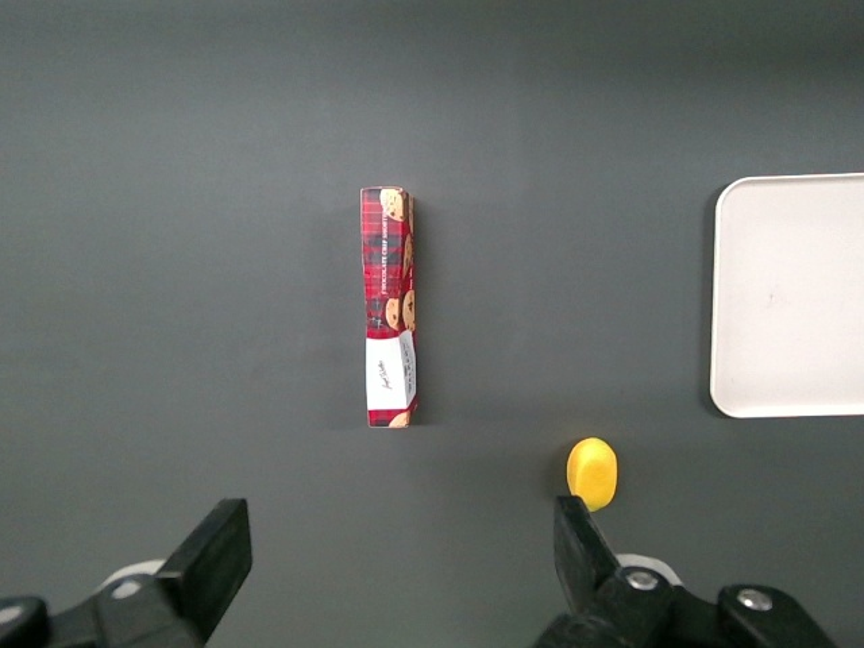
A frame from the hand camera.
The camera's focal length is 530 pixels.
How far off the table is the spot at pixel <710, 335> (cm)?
0.0cm.

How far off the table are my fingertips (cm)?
43.5cm.

